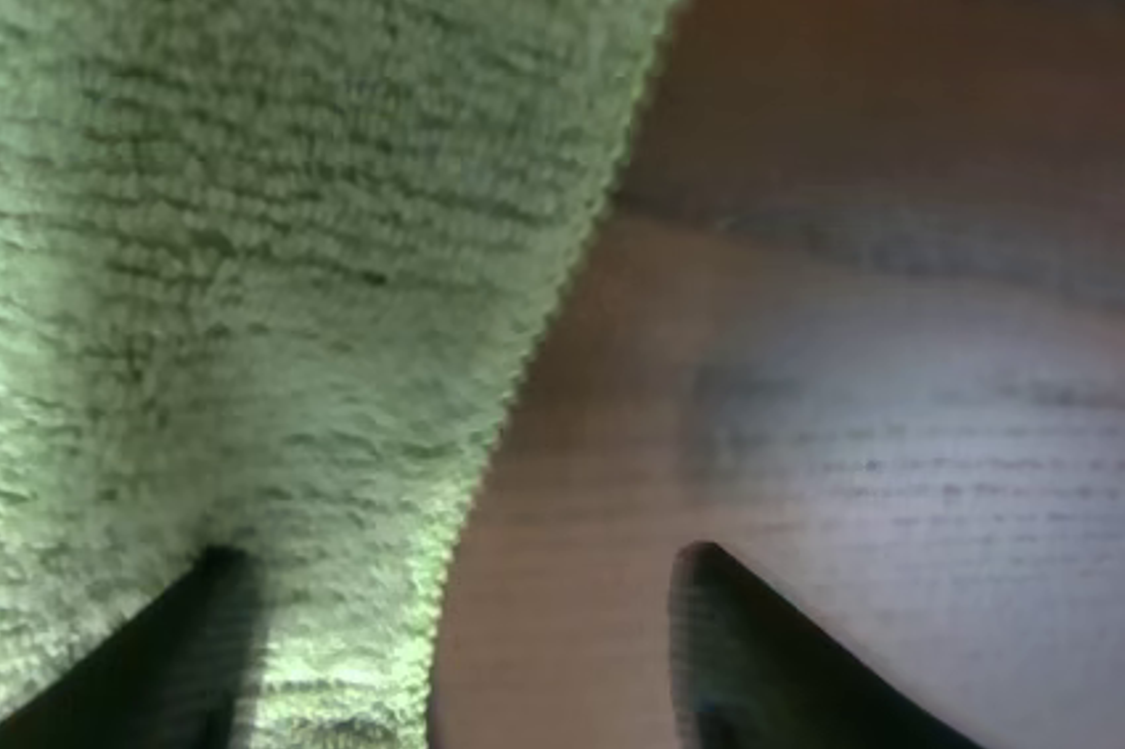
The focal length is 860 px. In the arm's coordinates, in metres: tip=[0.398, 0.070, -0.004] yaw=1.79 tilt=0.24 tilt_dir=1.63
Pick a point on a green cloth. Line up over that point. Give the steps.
Green cloth: at (123, 112)
Where the gripper would land: (437, 564)
Error right in the picture ≈ -0.026 m
Error up in the picture ≈ 0.055 m
Picture right, in the arm's axes = (cos(yaw), sin(yaw)) = (cos(1.79), sin(1.79)) = (-0.217, 0.976)
Picture up, in the arm's axes = (-sin(yaw), cos(yaw)) = (-0.976, -0.217)
Move = error right × picture right + error up × picture up = -0.026 × (-0.217, 0.976) + 0.055 × (-0.976, -0.217) = (-0.048, -0.037) m
Goal = tip + move = (0.398, 0.070) + (-0.048, -0.037) = (0.350, 0.033) m
Length of the move = √((-0.048)² + (-0.037)²) = 0.061 m
Lined up before the move (within 0.02 m)? 0.061 ≥ 0.02, so no
